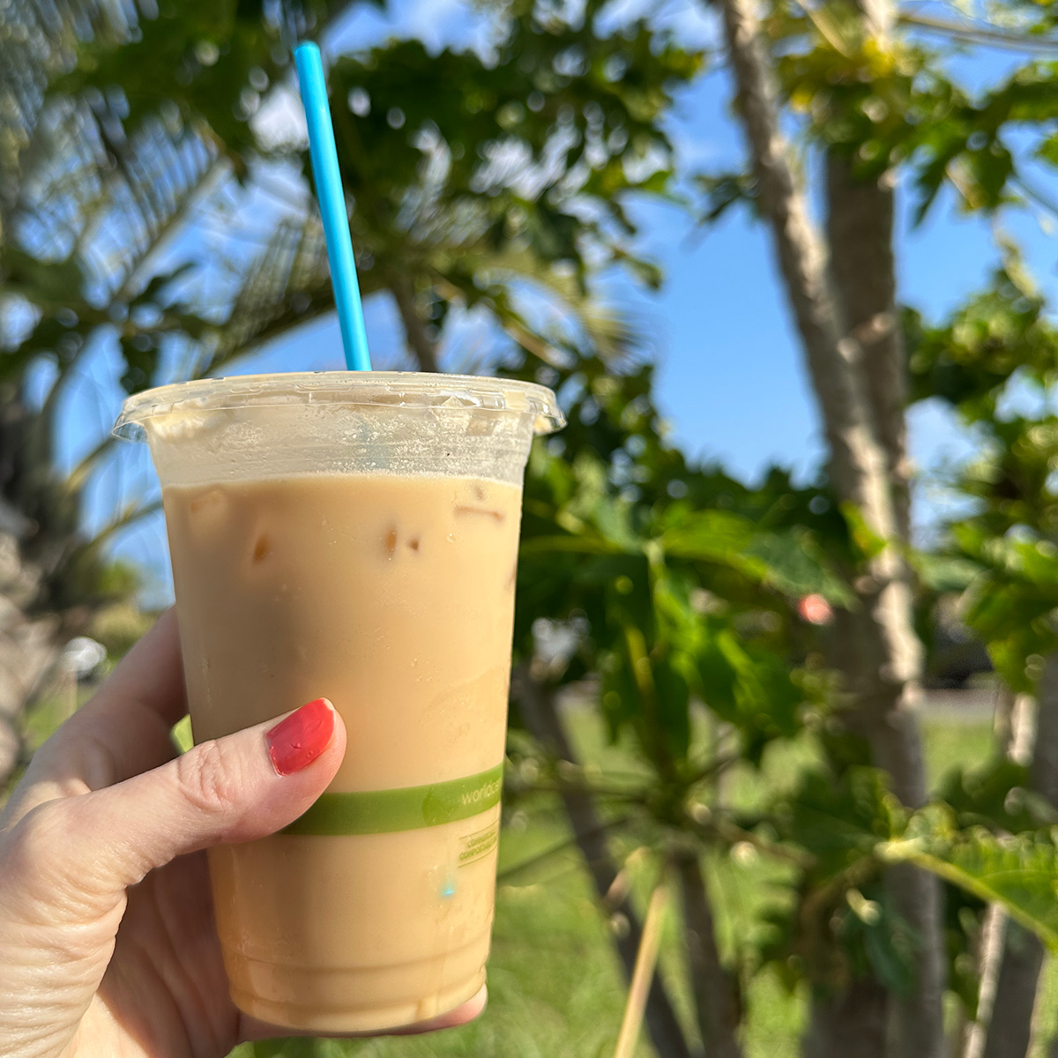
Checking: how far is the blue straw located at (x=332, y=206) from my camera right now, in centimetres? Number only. 32.4
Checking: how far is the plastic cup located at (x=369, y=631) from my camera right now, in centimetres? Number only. 30.8
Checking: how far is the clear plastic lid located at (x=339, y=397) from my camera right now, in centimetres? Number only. 30.3
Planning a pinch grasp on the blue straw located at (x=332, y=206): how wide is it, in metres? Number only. 0.005
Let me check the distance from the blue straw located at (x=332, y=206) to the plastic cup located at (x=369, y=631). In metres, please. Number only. 0.099
